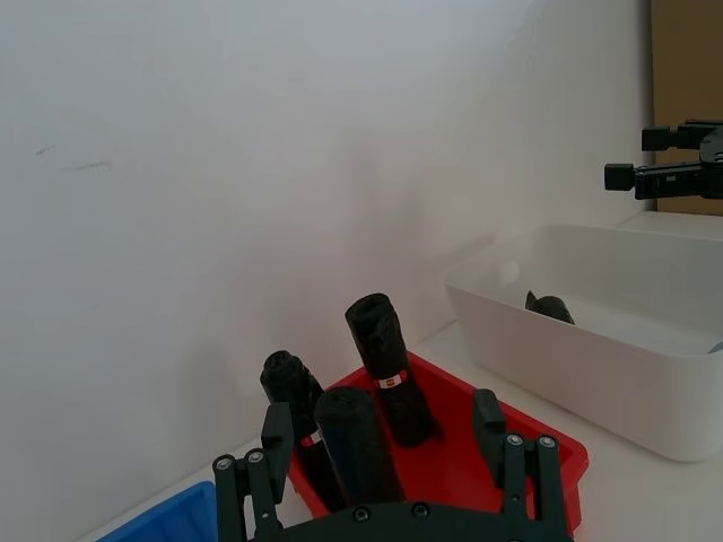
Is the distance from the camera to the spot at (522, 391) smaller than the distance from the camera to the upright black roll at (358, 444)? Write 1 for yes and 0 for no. 0
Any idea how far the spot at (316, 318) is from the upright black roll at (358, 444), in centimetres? ~28.7cm.
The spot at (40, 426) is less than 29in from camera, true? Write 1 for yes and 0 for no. 1
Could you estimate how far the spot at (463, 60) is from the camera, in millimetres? ~590mm.
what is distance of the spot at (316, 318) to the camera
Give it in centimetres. ~55.6cm.
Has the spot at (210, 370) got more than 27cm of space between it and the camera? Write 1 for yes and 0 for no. 1
